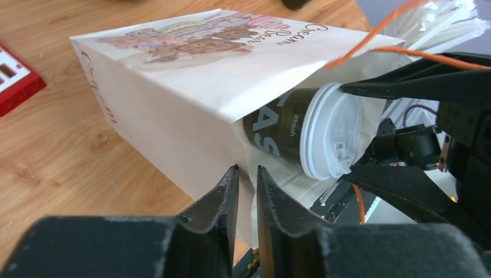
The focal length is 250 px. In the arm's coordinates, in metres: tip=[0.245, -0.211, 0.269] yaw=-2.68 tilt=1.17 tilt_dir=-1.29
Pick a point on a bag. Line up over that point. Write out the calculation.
Bag: at (186, 72)
Spot straight below the gripper: (177, 189)
Error right in the picture ≈ -0.035 m, after correcting for the viewing angle (in raw pixels, the point is right of the landing spot)
Error up in the picture ≈ 0.070 m
Picture right, in the arm's axes = (cos(yaw), sin(yaw)) = (cos(-2.68), sin(-2.68)) = (-0.895, -0.445)
Picture up, in the arm's axes = (-sin(yaw), cos(yaw)) = (0.445, -0.895)
Move = error right · picture right + error up · picture up = -0.035 · (-0.895, -0.445) + 0.070 · (0.445, -0.895) = (0.062, -0.047) m
Target = tip + move = (0.245, -0.211) + (0.062, -0.047) = (0.307, -0.258) m
Distance to move = √(0.062² + (-0.047)²) = 0.078 m
Lined up before moving (within 0.02 m)? 0.078 ≥ 0.02, so no
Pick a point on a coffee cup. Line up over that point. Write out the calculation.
Coffee cup: at (304, 127)
Spot straight below the gripper: (177, 189)
Error right in the picture ≈ 0.057 m
Error up in the picture ≈ 0.040 m
Picture right, in the arm's axes = (cos(yaw), sin(yaw)) = (cos(-2.68), sin(-2.68)) = (-0.895, -0.445)
Picture up, in the arm's axes = (-sin(yaw), cos(yaw)) = (0.445, -0.895)
Move = error right · picture right + error up · picture up = 0.057 · (-0.895, -0.445) + 0.040 · (0.445, -0.895) = (-0.033, -0.061) m
Target = tip + move = (0.245, -0.211) + (-0.033, -0.061) = (0.212, -0.272) m
Distance to move = √((-0.033)² + (-0.061)²) = 0.069 m
Lined up before moving (within 0.02 m)? 0.069 ≥ 0.02, so no
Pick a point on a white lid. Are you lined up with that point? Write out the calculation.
White lid: at (331, 127)
Spot straight below the gripper: (177, 189)
Error right in the picture ≈ 0.079 m
Error up in the picture ≈ 0.042 m
Picture right, in the arm's axes = (cos(yaw), sin(yaw)) = (cos(-2.68), sin(-2.68)) = (-0.895, -0.445)
Picture up, in the arm's axes = (-sin(yaw), cos(yaw)) = (0.445, -0.895)
Move = error right · picture right + error up · picture up = 0.079 · (-0.895, -0.445) + 0.042 · (0.445, -0.895) = (-0.052, -0.073) m
Target = tip + move = (0.245, -0.211) + (-0.052, -0.073) = (0.193, -0.284) m
Distance to move = √((-0.052)² + (-0.073)²) = 0.090 m
Lined up (within 0.02 m)? 0.090 ≥ 0.02, so no
